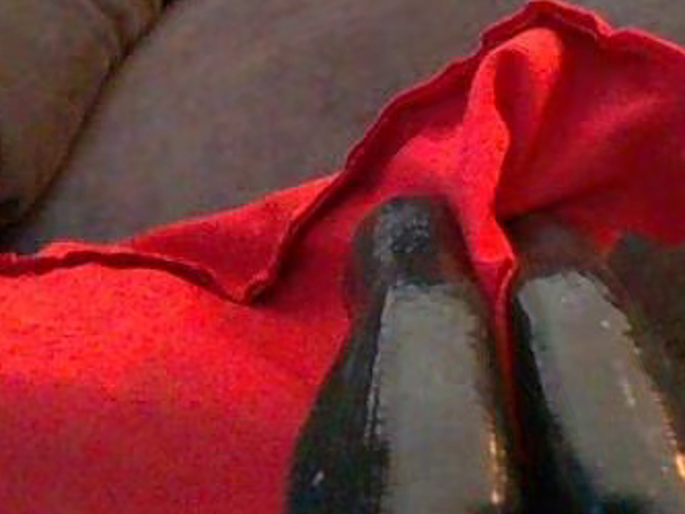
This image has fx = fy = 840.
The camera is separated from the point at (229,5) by 14.4 inches.
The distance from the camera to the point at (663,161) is 3.8 inches.
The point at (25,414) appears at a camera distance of 4.5 inches.
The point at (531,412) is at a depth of 2.5 inches.
